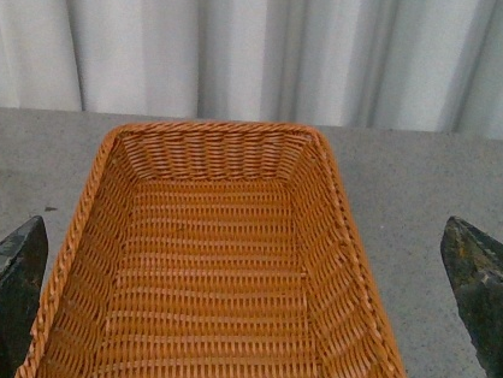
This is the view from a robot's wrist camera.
Q1. Tell me the gap between the fingertips and the basket near (x=212, y=281). Reply in plain English.
A1. About 14 in.

